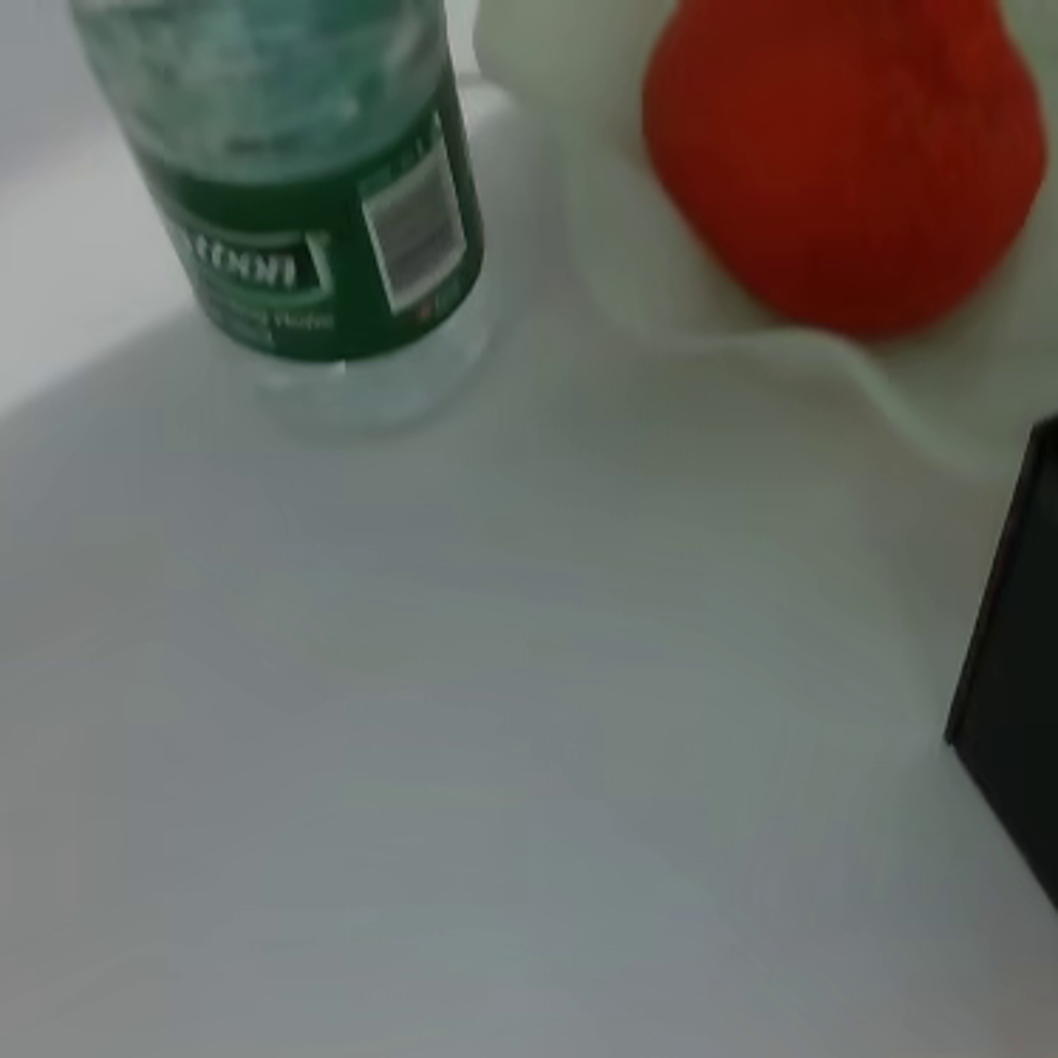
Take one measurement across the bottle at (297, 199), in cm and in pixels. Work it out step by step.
True span ≈ 5.6 cm
Edge pixels: (165, 223), (471, 168)
Span in pixels = √((471 − 165)² + (223 − 168)²) = 311 px
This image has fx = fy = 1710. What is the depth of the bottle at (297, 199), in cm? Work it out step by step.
Distance from the camera = focal length × true span ÷ span in pixels = 1710 × 5.6 ÷ 311 = 30.8 cm
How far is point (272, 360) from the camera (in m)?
0.34
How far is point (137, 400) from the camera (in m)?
0.37
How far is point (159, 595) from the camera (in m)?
0.34
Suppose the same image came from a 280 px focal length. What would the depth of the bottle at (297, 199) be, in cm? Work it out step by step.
Distance from the camera = focal length × true span ÷ span in pixels = 280 × 5.6 ÷ 311 = 5.0 cm
